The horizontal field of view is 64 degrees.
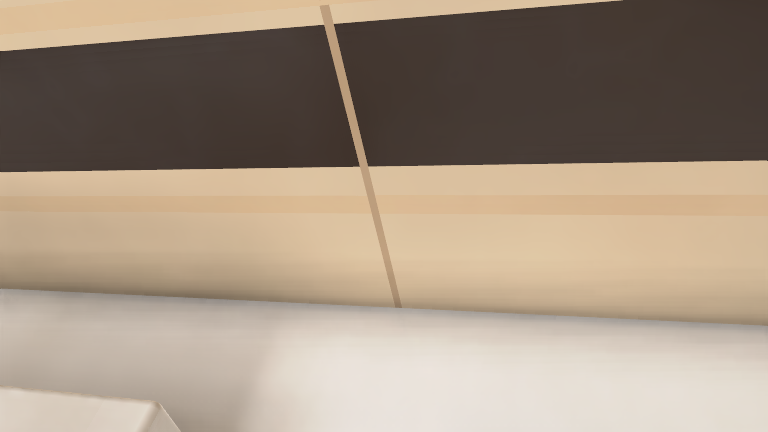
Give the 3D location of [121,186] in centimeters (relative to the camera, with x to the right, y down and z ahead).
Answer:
(-14.5, -1.6, 34.1)

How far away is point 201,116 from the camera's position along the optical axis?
29.5 centimetres

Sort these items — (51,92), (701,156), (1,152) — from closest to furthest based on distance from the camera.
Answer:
(701,156), (51,92), (1,152)

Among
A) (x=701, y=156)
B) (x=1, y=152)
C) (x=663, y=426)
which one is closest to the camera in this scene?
(x=701, y=156)

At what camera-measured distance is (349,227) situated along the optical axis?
0.325 m

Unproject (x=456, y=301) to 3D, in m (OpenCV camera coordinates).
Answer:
(0.041, 0.048, 0.347)

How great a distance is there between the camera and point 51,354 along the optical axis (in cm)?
38.3

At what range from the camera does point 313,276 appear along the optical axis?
35.9 centimetres

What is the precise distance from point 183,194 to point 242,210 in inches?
1.32

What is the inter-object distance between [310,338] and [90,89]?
17.5cm

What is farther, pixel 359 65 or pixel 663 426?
pixel 663 426

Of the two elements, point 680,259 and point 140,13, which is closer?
point 140,13

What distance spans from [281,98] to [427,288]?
0.135 metres

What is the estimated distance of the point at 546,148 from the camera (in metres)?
0.267

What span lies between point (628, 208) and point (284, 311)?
0.676 feet

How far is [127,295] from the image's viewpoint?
0.412 meters

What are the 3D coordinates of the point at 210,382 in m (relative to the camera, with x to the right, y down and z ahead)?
(-0.097, 0.093, 0.345)

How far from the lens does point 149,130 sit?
30.8 cm

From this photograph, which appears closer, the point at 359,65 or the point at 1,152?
the point at 359,65

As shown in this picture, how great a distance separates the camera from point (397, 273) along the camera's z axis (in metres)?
0.342

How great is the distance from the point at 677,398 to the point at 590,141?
131mm

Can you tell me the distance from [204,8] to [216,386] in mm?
201

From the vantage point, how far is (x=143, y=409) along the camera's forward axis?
0.838 ft
